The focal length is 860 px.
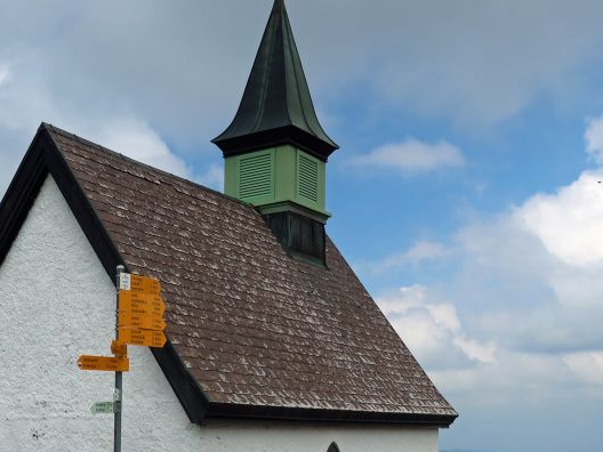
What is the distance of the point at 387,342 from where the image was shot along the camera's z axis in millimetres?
19332

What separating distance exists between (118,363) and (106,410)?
0.58 m

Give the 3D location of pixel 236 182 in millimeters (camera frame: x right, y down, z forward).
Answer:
(-1481, -997, 19803)

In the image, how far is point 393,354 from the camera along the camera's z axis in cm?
1901

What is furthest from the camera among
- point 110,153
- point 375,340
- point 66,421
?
point 375,340

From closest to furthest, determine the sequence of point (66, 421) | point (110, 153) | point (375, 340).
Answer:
point (66, 421) < point (110, 153) < point (375, 340)

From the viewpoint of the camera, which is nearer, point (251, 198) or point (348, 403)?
point (348, 403)

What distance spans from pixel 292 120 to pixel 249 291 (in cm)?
566

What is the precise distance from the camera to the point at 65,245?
13.2 m

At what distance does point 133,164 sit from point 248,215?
3.57m

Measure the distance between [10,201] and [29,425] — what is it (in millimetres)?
3614

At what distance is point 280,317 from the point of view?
15350mm

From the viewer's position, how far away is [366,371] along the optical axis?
54.8 ft

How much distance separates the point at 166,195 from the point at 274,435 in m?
4.92

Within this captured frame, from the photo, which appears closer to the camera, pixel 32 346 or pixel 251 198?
pixel 32 346

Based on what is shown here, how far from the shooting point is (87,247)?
512 inches

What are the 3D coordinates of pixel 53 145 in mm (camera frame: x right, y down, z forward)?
(-3886, -1264, 13400)

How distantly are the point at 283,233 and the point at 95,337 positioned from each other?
6.76 m

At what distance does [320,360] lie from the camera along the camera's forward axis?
1530cm

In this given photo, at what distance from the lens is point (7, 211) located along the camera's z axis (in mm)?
13746

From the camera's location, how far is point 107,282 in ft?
41.7

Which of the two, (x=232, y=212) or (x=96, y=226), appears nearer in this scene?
(x=96, y=226)

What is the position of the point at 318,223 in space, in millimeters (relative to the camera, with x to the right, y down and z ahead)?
(367, -57, 19984)
